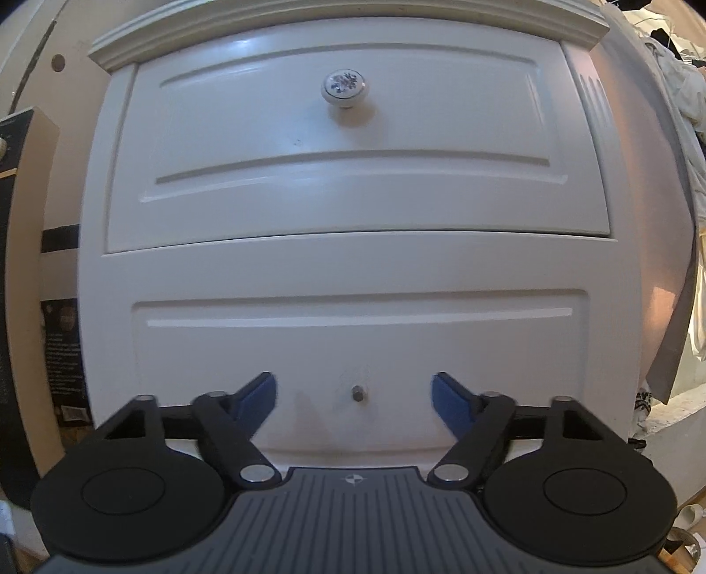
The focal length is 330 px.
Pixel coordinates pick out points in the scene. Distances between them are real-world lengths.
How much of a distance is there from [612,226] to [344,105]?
21.7 centimetres

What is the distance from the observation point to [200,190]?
205mm

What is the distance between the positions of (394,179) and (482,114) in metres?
0.087

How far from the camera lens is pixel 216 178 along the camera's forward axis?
0.204 meters

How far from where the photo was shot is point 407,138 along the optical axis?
19.8 centimetres

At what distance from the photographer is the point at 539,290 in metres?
0.192

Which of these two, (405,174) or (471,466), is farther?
(405,174)

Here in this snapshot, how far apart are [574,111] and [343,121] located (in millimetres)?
191

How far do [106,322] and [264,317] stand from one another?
13.8 centimetres

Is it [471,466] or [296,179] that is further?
[296,179]

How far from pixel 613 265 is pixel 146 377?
356mm

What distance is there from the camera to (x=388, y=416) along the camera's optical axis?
0.642 feet

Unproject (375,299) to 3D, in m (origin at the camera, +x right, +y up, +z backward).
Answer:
(0.013, 0.000, -0.196)

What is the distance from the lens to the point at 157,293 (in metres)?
0.201

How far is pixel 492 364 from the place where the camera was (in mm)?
193

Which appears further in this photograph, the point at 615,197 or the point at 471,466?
the point at 615,197

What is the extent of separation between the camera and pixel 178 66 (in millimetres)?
204

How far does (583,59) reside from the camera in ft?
0.618

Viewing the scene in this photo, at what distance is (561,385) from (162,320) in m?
0.280

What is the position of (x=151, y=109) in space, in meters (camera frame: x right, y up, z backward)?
(-0.170, 0.160, -0.205)

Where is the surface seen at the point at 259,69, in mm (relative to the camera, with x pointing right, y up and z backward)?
(-72, 176, -201)
